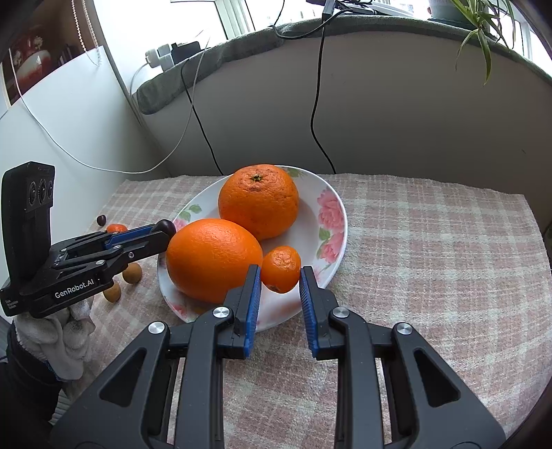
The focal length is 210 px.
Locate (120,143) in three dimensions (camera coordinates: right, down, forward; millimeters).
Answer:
(-419, -200, 430)

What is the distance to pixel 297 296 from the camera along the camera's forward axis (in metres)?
0.13

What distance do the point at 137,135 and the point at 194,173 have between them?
0.21m

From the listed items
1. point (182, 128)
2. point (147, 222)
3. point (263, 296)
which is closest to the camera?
point (263, 296)

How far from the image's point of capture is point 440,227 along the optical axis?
0.16m

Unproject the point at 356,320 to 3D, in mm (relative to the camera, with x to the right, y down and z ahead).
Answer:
(31, 40, 72)

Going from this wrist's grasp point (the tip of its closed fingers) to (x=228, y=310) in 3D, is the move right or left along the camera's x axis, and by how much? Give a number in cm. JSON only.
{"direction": "left", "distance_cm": 2.1}

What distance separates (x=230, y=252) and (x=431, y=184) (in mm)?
226

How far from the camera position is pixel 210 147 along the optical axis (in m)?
0.43

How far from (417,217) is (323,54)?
0.26 meters

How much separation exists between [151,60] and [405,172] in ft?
1.91

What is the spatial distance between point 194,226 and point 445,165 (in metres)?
0.40

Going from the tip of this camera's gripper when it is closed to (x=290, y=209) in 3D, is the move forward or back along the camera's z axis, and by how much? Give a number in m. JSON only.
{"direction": "forward", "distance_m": 0.046}

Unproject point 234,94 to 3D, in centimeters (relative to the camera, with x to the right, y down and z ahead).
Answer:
(-7.7, -22.1, 32.9)

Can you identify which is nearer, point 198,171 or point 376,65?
point 376,65

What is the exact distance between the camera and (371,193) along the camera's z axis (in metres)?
0.21

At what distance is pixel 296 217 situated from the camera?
0.656ft

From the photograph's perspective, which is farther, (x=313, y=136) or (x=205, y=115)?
(x=205, y=115)

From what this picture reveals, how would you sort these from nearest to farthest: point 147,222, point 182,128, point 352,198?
1. point 352,198
2. point 147,222
3. point 182,128

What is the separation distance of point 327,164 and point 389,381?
1.186 ft

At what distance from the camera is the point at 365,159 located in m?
0.34

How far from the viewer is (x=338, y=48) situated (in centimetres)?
22.3

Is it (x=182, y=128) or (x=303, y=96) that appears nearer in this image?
(x=303, y=96)

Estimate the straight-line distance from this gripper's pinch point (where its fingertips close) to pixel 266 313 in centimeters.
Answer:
2.8

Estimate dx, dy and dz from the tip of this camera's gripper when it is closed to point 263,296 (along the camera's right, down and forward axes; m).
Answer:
(-0.012, 0.023, 0.026)

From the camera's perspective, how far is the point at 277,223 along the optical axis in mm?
173

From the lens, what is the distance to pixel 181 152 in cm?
49.2
